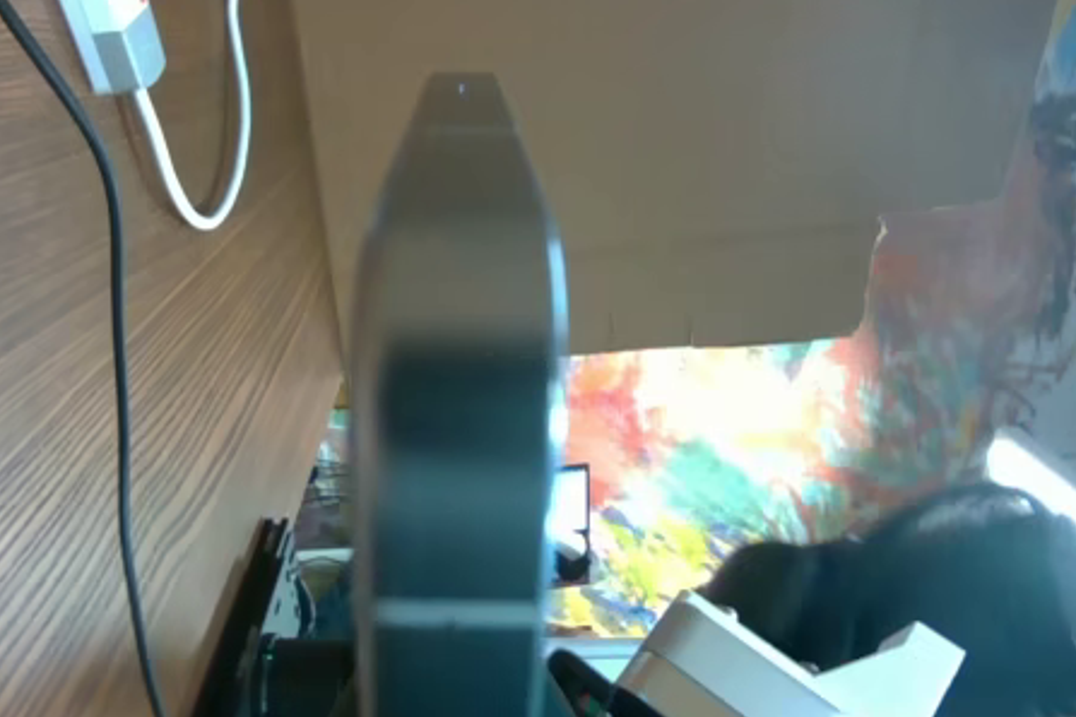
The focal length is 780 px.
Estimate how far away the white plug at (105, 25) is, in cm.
38.0
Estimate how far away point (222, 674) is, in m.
0.516
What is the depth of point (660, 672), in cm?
15.3
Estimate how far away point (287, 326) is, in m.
0.726
